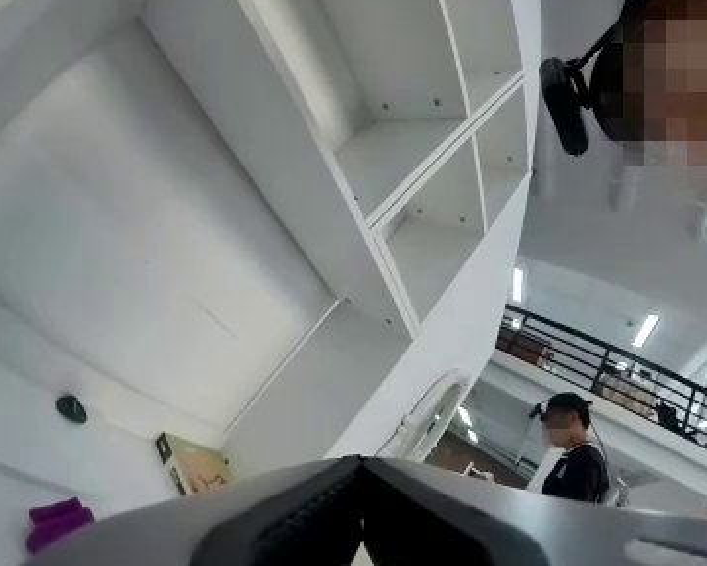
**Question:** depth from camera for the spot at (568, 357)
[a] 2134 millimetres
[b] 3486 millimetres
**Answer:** [b]

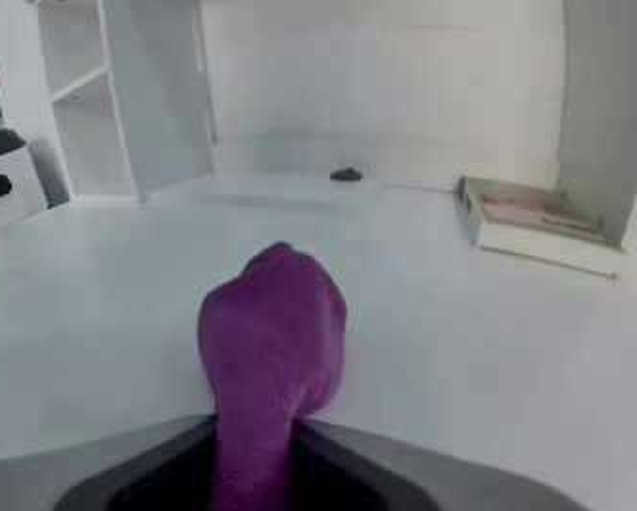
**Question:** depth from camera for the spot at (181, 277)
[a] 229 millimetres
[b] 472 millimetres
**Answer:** [a]

